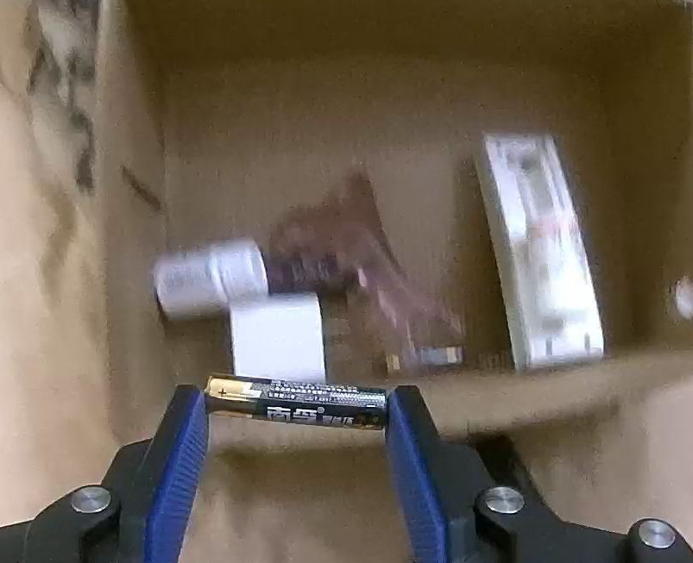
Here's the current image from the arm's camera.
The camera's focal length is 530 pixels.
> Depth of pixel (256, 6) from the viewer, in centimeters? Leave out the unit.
21.9
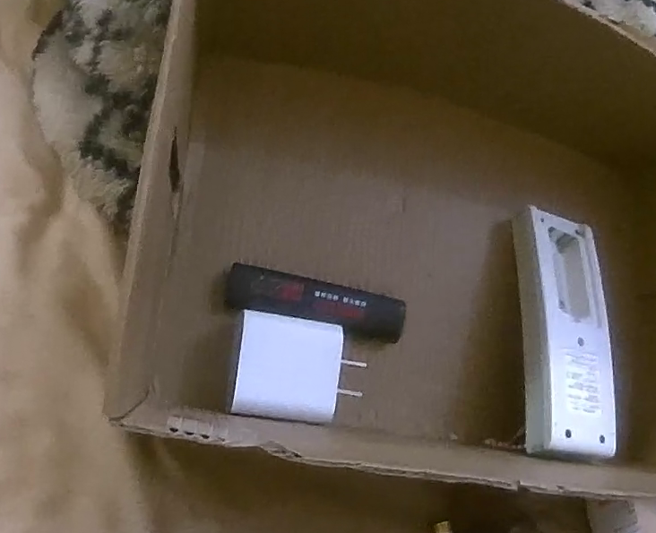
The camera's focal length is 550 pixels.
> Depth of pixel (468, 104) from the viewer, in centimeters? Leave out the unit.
29.5
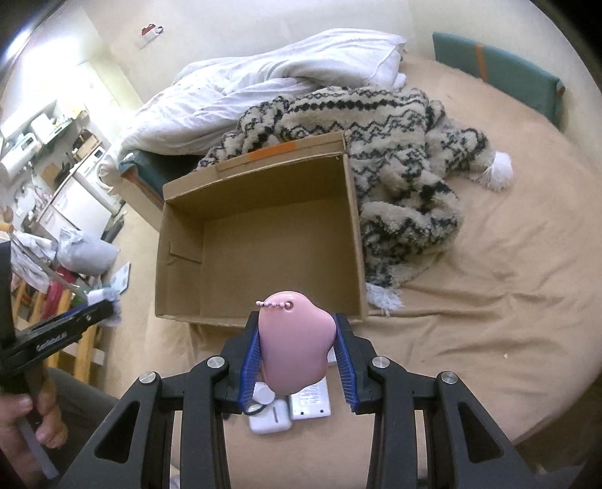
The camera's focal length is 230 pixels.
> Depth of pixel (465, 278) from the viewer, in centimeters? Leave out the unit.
25.8
